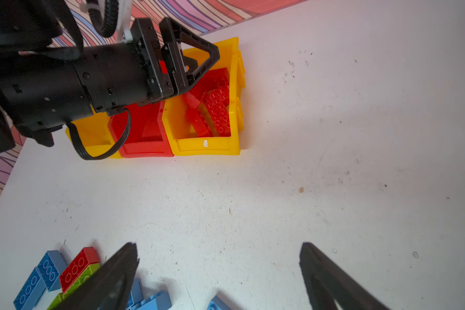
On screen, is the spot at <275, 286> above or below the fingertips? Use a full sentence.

In the image, the spot at <275, 286> is below the fingertips.

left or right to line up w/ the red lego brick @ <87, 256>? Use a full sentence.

Relative to the end effector, the red lego brick @ <87, 256> falls on the left.

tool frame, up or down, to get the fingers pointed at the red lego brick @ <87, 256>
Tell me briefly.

Shift down.

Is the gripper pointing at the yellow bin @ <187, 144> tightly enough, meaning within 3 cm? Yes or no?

No.

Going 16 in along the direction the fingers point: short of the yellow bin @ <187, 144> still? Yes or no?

No.

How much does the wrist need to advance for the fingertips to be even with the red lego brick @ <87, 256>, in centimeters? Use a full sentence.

Ignoring sideways offset, the red lego brick @ <87, 256> is ahead of the fingertips along the tool axis by 14.0 cm.

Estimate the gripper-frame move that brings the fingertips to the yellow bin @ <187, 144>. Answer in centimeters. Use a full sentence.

It's 4.7 cm to the left, 3.7 cm down and 21.0 cm forward in the gripper's frame.

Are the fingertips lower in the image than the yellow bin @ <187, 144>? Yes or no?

Yes.

